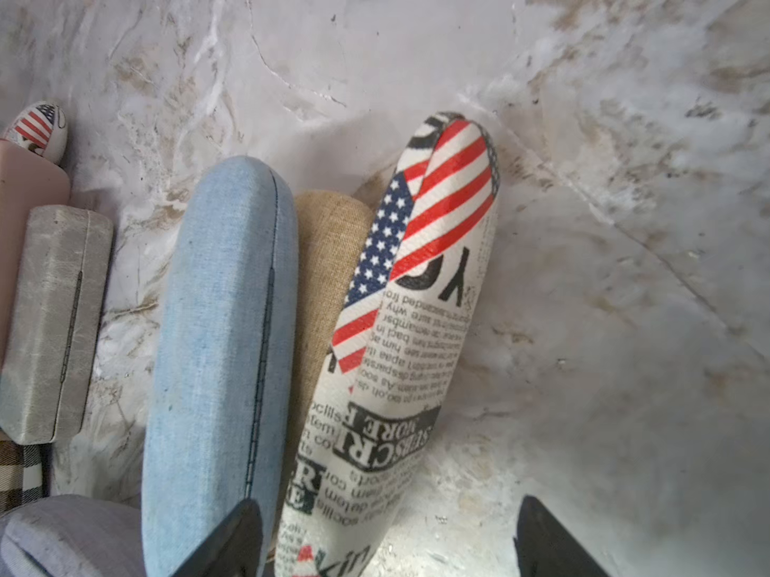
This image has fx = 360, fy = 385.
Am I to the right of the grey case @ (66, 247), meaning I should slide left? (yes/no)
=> Yes
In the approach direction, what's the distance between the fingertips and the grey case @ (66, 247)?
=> Approximately 7.0 inches
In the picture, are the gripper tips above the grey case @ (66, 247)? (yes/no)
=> No
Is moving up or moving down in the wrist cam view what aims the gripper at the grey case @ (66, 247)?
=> Up
